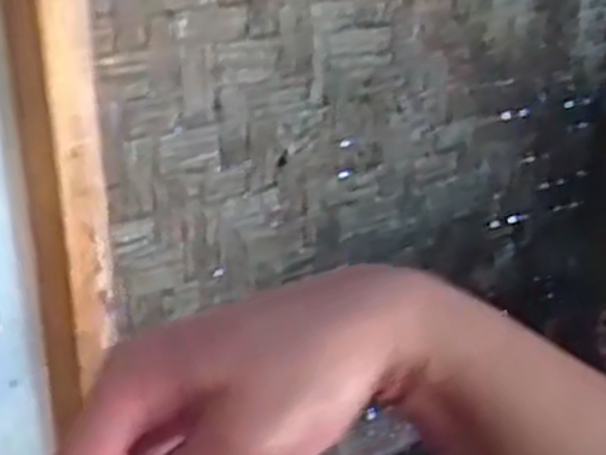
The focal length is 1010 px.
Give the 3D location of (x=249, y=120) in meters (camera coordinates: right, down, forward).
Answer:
(-0.053, -0.108, 1.036)

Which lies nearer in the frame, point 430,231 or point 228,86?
point 228,86

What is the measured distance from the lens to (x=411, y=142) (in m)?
1.214

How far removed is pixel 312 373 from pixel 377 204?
2.997 ft

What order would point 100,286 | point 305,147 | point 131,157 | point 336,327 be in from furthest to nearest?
point 305,147, point 131,157, point 100,286, point 336,327

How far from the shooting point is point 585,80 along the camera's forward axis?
139.9 centimetres

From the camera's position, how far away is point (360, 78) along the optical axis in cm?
110.6

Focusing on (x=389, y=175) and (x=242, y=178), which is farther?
(x=389, y=175)

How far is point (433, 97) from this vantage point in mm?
1218

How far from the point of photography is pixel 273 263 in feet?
3.670

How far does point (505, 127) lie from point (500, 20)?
0.468 ft

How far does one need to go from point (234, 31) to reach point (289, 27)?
0.065 metres

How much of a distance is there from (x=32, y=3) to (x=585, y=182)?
896mm

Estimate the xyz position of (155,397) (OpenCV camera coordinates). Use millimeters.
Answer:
(-44, 51, 306)

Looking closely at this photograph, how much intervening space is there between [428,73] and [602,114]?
1.178ft

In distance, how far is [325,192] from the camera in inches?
44.38

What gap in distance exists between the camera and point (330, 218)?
113.8 cm

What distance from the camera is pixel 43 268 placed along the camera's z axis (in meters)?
0.841

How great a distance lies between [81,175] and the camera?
827 millimetres

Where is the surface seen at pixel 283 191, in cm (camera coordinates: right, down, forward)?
(-2.0, -3.9, 109.0)

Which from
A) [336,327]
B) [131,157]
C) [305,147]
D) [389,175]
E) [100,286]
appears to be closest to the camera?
[336,327]

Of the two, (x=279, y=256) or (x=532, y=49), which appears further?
(x=532, y=49)
